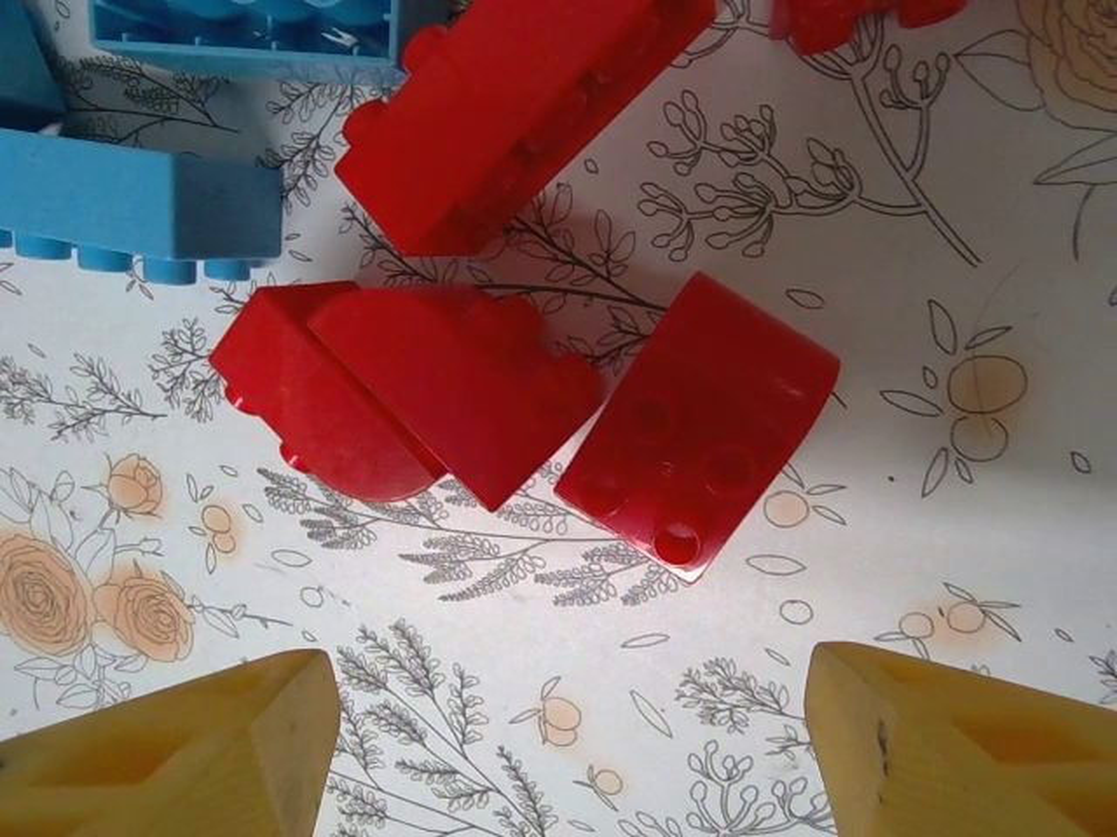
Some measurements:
From this vantage point, how far off is the red lego seen at 726,387, in cm? Approximately 11.7 centimeters.
What is the real-world size of the red lego seen at 726,387 at its longest, in cm? It measures roughly 4.9 centimeters.
Quick check: width of the red lego seen at 726,387, in cm? Close to 3.0 centimeters.
